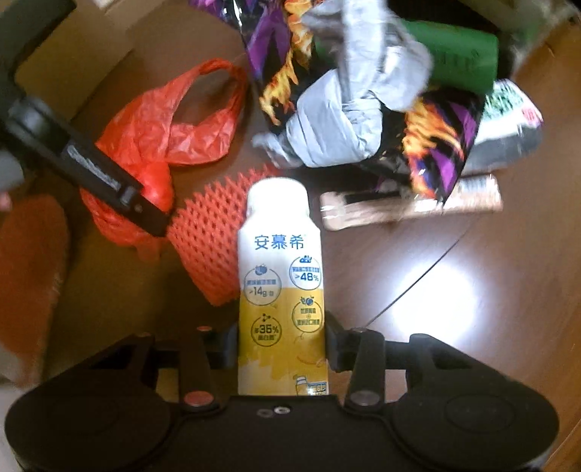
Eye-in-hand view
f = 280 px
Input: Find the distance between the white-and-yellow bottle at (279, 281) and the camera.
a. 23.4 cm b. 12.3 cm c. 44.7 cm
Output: b. 12.3 cm
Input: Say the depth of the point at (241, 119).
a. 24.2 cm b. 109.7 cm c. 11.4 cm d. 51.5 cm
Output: a. 24.2 cm
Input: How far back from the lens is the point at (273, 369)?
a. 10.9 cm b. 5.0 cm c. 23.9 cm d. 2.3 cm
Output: a. 10.9 cm
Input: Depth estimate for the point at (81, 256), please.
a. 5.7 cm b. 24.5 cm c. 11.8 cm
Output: b. 24.5 cm
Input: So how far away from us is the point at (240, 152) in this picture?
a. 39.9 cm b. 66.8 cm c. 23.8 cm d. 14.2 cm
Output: c. 23.8 cm
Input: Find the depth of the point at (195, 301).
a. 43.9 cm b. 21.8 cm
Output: b. 21.8 cm
